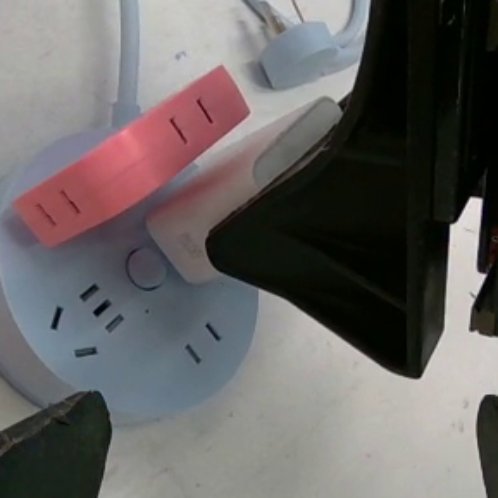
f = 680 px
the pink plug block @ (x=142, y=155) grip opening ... 1.6 cm
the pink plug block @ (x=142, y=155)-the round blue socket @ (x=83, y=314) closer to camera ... the pink plug block
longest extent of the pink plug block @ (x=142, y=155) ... 7.1 cm
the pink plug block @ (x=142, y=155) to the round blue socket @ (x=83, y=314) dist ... 6.3 cm
